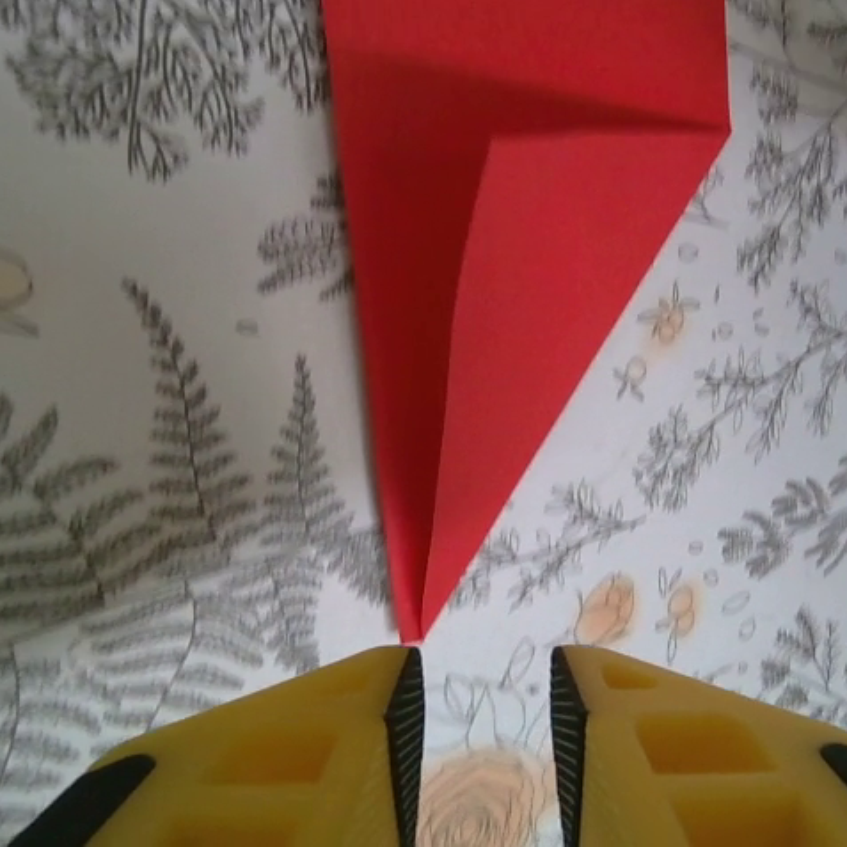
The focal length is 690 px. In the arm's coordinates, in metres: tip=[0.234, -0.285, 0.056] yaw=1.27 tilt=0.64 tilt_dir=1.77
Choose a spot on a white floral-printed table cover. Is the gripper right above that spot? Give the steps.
White floral-printed table cover: pixel (775, 501)
Going straight down, the gripper lands at: (361, 576)
Gap right in the picture ≈ 0.124 m
Gap up in the picture ≈ -0.007 m (measured in the arm's xy plane; from this camera angle, the point appears above the landing spot)
Picture right, in the arm's axes = (cos(yaw), sin(yaw)) = (cos(1.27), sin(1.27)) = (0.296, 0.955)
Picture up, in the arm's axes = (-sin(yaw), cos(yaw)) = (-0.955, 0.296)
Move = gap right × picture right + gap up × picture up = 0.124 × (0.296, 0.955) + (-0.007) × (-0.955, 0.296) = (0.043, 0.116) m
Target = tip + move = (0.234, -0.285) + (0.043, 0.116) = (0.277, -0.169) m
Distance to move = √(0.043² + 0.116²) = 0.124 m
Lined up (within 0.02 m)? 0.124 ≥ 0.02, so no
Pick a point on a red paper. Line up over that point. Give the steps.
Red paper: pixel (530, 137)
Going straight down, the gripper lands at: (361, 576)
Gap right in the picture ≈ 0.036 m
Gap up in the picture ≈ 0.080 m
Picture right, in the arm's axes = (cos(yaw), sin(yaw)) = (cos(1.27), sin(1.27)) = (0.296, 0.955)
Picture up, in the arm's axes = (-sin(yaw), cos(yaw)) = (-0.955, 0.296)
Move = gap right × picture right + gap up × picture up = 0.036 × (0.296, 0.955) + 0.080 × (-0.955, 0.296) = (-0.066, 0.058) m
Target = tip + move = (0.234, -0.285) + (-0.066, 0.058) = (0.168, -0.227) m
Distance to move = √((-0.066)² + 0.058²) = 0.088 m
Lined up before the move (within 0.02 m)? 0.088 ≥ 0.02, so no
